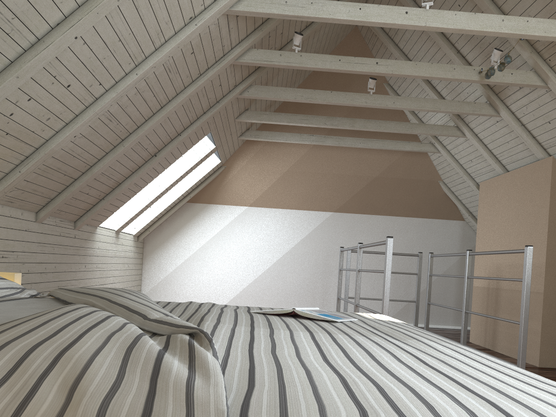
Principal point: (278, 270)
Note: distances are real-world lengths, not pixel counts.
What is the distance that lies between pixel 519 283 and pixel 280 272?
103 inches

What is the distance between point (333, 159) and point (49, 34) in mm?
3854

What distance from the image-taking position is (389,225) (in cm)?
567

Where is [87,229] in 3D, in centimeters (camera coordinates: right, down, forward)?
(-149, -32, 372)

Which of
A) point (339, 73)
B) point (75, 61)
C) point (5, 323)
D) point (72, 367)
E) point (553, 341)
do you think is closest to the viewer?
point (72, 367)

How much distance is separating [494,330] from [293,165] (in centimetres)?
265

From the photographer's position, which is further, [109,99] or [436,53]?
[436,53]

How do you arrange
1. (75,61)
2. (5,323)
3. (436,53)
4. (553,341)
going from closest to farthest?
(5,323), (75,61), (553,341), (436,53)

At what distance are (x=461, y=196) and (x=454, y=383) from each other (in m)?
5.00

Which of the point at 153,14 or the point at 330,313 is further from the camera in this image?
the point at 153,14

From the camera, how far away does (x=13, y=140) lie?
2075 mm

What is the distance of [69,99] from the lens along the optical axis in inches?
83.4

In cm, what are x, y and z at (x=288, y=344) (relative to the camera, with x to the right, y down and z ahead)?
(2, 15, 95)

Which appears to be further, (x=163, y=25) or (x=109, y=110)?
(x=109, y=110)

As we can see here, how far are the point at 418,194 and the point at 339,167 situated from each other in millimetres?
1002

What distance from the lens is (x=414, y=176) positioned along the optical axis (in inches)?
211

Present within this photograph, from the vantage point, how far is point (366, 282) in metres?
5.67

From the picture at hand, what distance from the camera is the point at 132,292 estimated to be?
151 cm

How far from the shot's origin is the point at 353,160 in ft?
17.2

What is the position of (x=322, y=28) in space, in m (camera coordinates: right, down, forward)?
(0.36, -1.93, 3.80)

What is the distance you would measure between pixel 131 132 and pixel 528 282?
2.47 meters

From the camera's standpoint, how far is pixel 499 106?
3.58 metres

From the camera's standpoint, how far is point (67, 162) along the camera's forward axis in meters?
2.60
